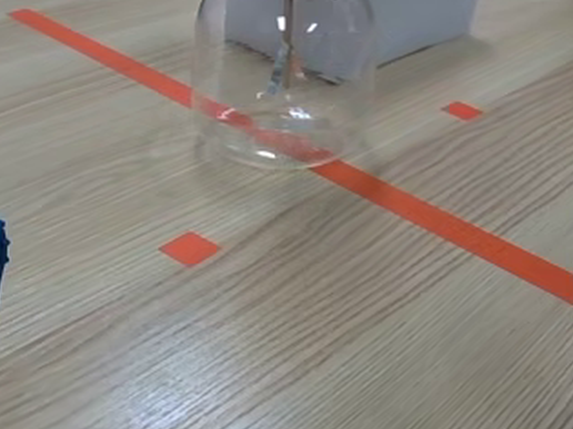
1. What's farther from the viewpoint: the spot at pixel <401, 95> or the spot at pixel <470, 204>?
the spot at pixel <401, 95>
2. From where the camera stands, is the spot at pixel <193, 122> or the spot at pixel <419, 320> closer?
the spot at pixel <419, 320>
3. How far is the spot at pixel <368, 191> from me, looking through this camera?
356mm
